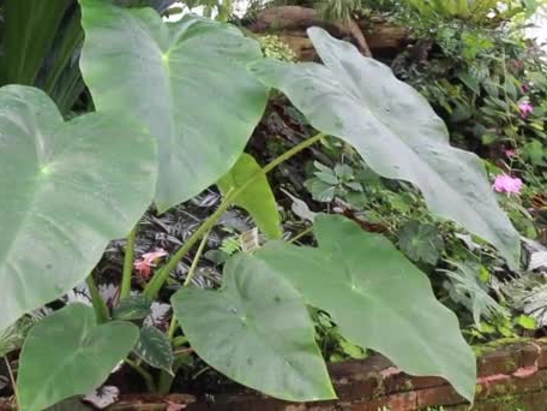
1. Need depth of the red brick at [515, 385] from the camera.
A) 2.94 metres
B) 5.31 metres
A)
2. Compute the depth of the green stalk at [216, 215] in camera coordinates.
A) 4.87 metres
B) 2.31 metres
B)
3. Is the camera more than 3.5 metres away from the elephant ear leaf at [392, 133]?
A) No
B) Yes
A)
